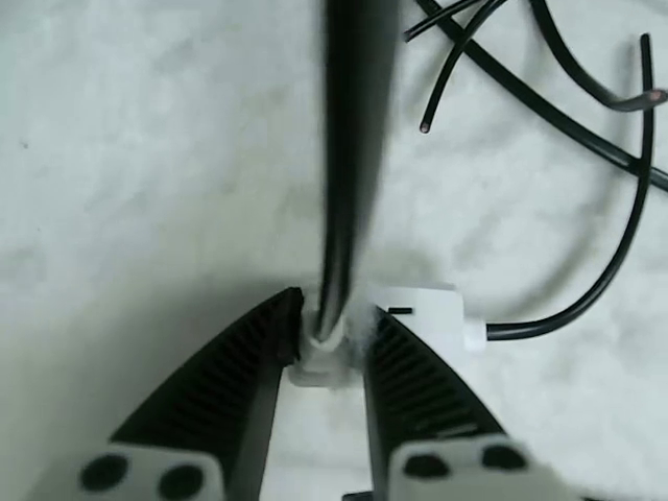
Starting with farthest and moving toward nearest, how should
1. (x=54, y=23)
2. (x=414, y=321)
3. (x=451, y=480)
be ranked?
(x=54, y=23) → (x=414, y=321) → (x=451, y=480)

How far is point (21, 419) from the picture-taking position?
0.465 feet

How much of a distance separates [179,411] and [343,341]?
4.7 cm

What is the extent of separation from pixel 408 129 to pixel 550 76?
53mm

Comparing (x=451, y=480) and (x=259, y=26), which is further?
(x=259, y=26)

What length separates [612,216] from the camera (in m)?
0.15

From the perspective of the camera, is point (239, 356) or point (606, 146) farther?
point (606, 146)

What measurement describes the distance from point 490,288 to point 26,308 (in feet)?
0.48

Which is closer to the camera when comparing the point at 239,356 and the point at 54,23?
the point at 239,356

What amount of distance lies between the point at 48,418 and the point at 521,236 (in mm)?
157

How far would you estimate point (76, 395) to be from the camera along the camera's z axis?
5.64 inches

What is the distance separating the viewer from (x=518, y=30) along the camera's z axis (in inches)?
6.32

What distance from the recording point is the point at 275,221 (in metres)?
0.15

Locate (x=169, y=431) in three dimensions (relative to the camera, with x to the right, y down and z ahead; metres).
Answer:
(-0.031, 0.032, 0.083)

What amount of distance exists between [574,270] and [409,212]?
0.06m

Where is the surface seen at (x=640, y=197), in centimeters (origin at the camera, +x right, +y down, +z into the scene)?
(9.4, -1.7, 15.0)

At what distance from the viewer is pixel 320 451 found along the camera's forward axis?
0.14 m

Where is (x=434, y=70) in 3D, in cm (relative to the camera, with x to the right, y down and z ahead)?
(3.0, -6.0, 15.8)

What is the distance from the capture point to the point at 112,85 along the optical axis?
155mm

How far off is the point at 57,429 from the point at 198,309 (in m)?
0.05

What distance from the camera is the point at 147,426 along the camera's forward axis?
3.31 inches

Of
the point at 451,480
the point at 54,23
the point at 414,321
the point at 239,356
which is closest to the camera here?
the point at 451,480

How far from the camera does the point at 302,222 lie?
152mm
